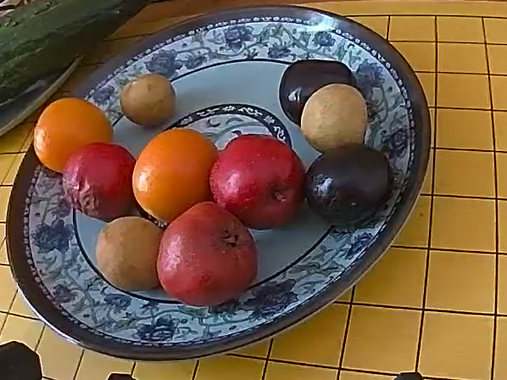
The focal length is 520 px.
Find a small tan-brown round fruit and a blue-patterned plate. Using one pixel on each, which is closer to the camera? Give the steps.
Small tan-brown round fruit: pixel (335, 114), depth ≈ 16.8 cm
Blue-patterned plate: pixel (226, 60), depth ≈ 23.9 cm
Comparison: 16.8 < 23.9
Closer: small tan-brown round fruit
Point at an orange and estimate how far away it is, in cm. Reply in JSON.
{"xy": [66, 125], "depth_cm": 20.2}
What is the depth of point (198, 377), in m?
0.17
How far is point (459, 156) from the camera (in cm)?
18.7
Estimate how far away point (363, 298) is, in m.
0.17
